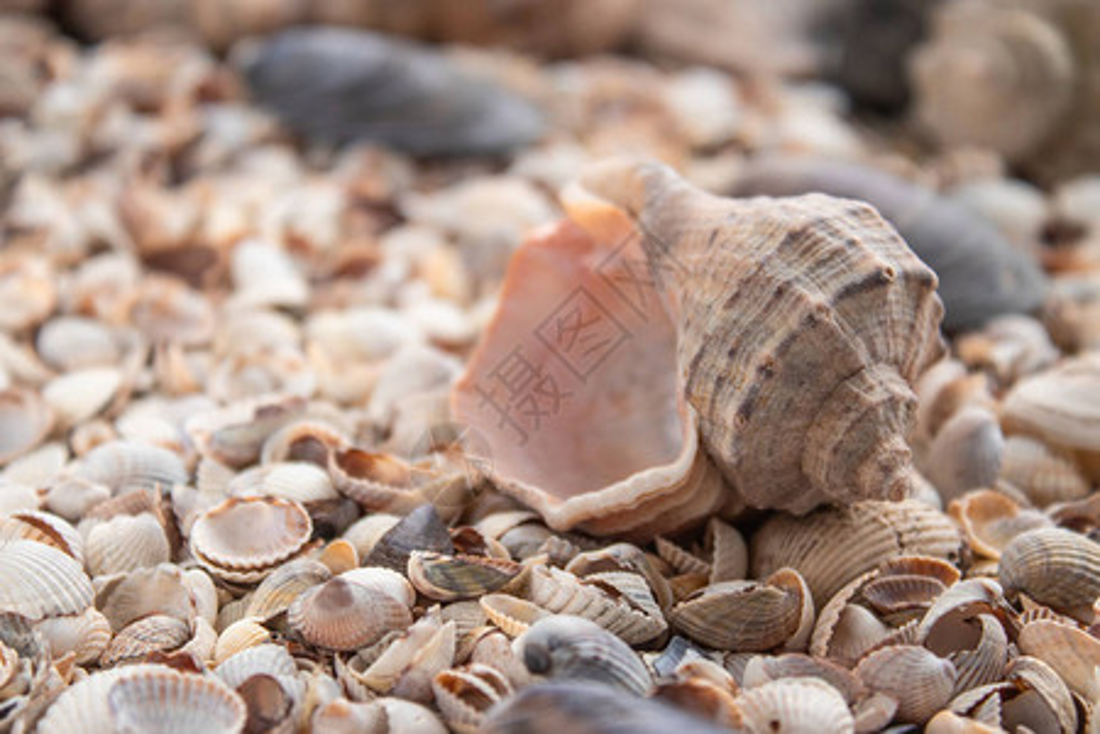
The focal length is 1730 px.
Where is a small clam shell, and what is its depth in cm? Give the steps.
Position in the image: (851, 541)
Edges: (751, 556), (954, 527)
Span in the image = √((954 − 751)² + (556 − 527)²) = 205 px
Actual span ≈ 3.7 cm
Depth = focal length × actual span / span in the image = 1730 × 3.7 / 205 = 31.2 cm
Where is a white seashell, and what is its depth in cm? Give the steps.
Position in the image: (125, 544)
Edges: (86, 554), (167, 537)
Span in the image = √((167 − 86)² + (554 − 537)²) = 83 px
Actual span ≈ 1.5 cm
Depth = focal length × actual span / span in the image = 1730 × 1.5 / 83 = 31.3 cm
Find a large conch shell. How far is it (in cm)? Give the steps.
Position in the image: (732, 353)
Edges: (458, 387), (937, 329)
Span in the image = √((937 − 458)² + (387 − 329)²) = 482 px
Actual span ≈ 8.4 cm
Depth = focal length × actual span / span in the image = 1730 × 8.4 / 482 = 30.1 cm
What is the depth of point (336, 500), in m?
0.32
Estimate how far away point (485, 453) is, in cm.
33.0
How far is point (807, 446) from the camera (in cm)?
29.6
